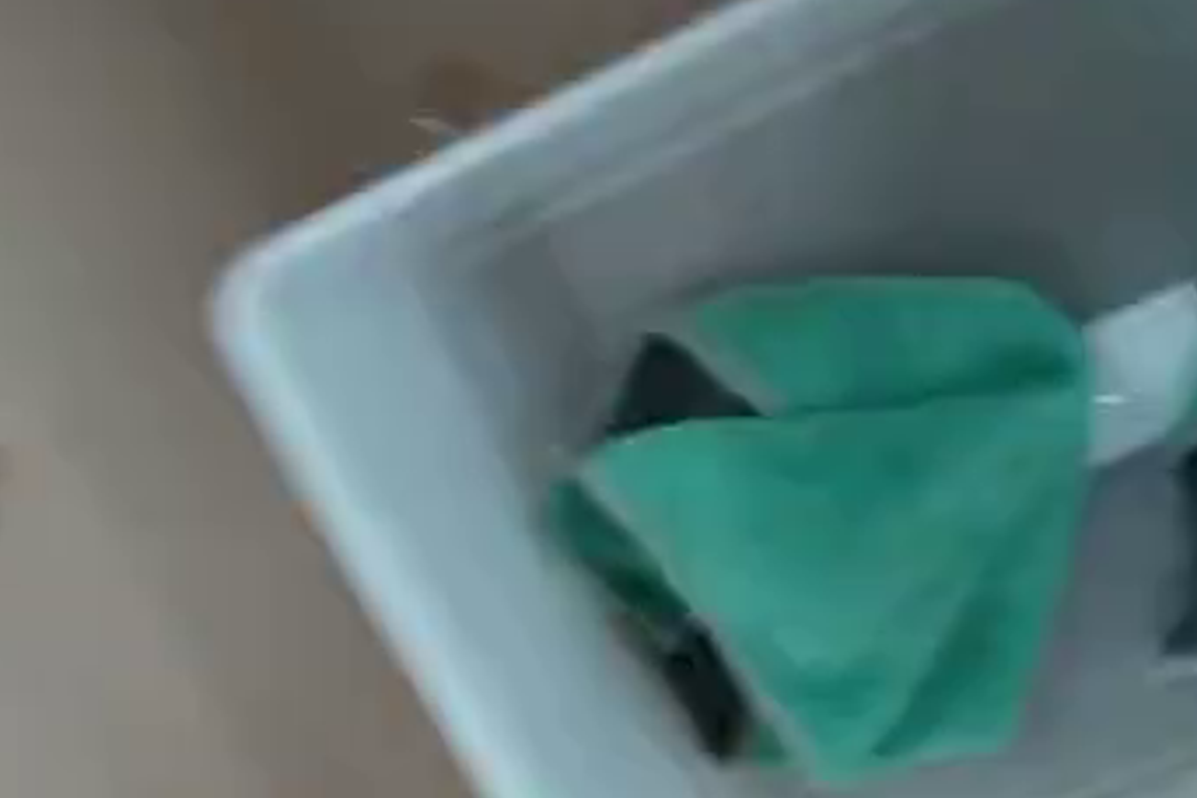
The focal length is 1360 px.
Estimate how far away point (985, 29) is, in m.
0.323
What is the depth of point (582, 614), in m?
0.360
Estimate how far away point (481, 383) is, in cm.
35.3
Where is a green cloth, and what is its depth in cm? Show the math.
Pixel: (869, 537)
Edges: (554, 523), (1071, 538)
Size in pixels = √((1071 - 554)² + (538 - 523)²) = 517 px
Physical size ≈ 13.1 cm
Depth = focal length · physical size / size in pixels = 1360 · 13.1 / 517 = 34.5 cm
